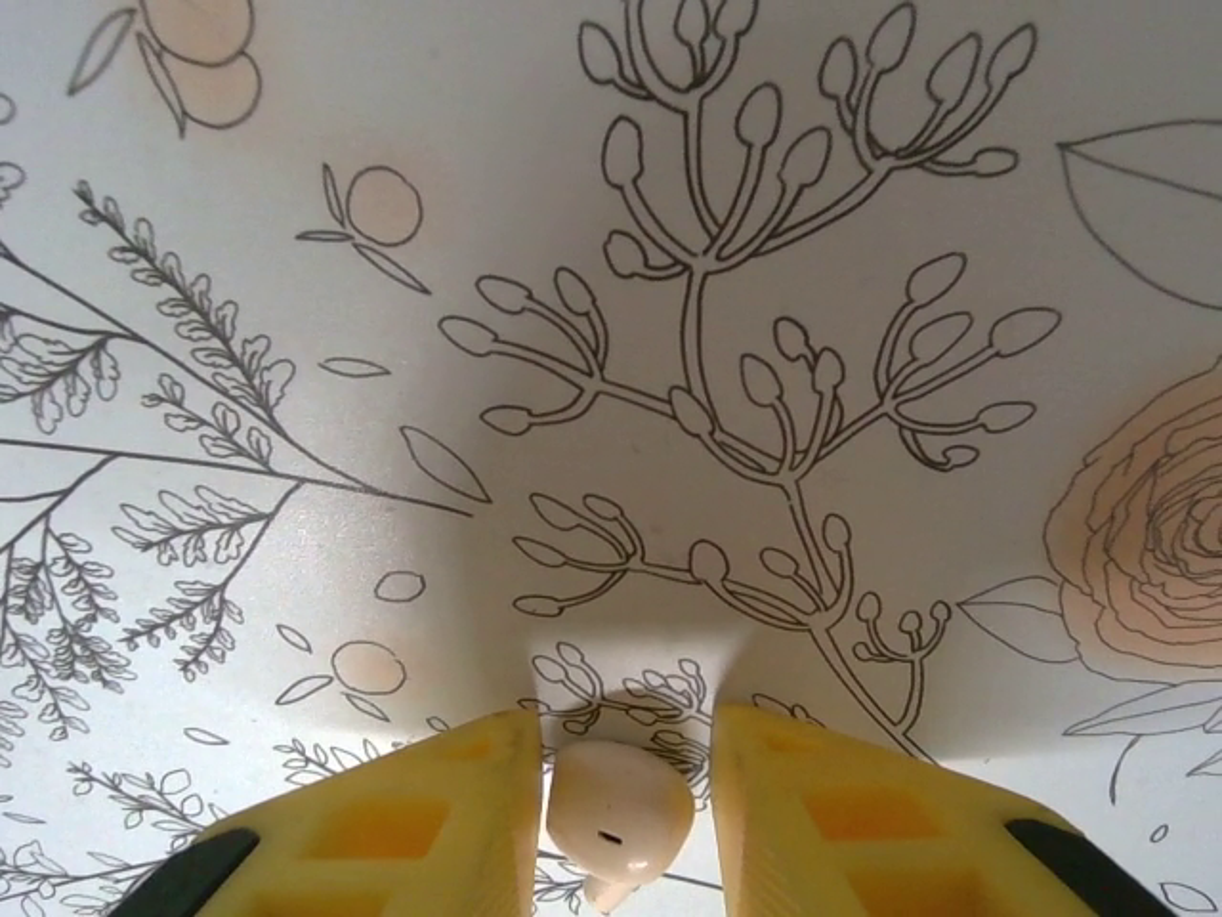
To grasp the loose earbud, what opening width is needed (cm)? 1.7 centimetres
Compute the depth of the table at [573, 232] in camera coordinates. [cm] 6.5 centimetres
